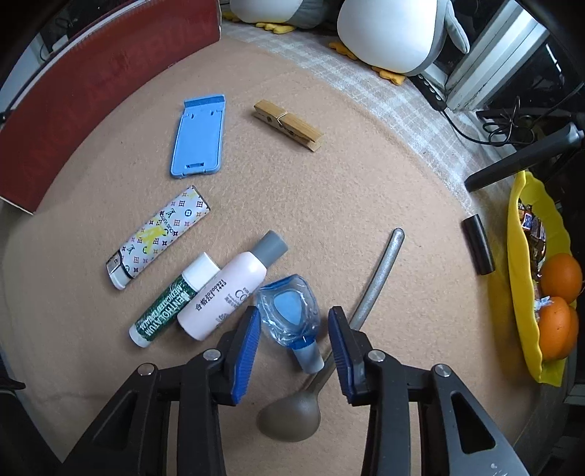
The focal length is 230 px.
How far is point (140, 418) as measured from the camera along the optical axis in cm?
4.1

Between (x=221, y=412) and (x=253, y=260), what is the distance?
3.87 inches

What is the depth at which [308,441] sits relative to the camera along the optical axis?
0.11 m

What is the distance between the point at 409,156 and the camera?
0.16 m

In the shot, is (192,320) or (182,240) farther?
(182,240)

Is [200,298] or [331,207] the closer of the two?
[200,298]

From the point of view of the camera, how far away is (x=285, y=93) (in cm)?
16.2

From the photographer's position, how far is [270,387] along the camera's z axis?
117mm

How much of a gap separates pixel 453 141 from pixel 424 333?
204mm

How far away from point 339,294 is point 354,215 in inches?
2.06

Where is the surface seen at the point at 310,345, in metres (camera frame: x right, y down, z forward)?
(0.009, 0.048, 0.114)

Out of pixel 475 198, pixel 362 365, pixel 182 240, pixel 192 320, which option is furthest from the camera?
pixel 475 198

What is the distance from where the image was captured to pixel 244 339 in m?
0.09

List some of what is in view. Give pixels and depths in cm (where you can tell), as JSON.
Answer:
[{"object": "small clear blue dropper bottle", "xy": [291, 316]}, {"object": "pink bottle", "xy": [226, 292], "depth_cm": 10.8}, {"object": "grey spoon", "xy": [365, 300], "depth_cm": 13.2}]

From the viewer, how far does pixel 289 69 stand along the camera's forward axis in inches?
6.76

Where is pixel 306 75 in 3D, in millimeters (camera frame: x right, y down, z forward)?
(13, -174, 171)

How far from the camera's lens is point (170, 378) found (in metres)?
0.07
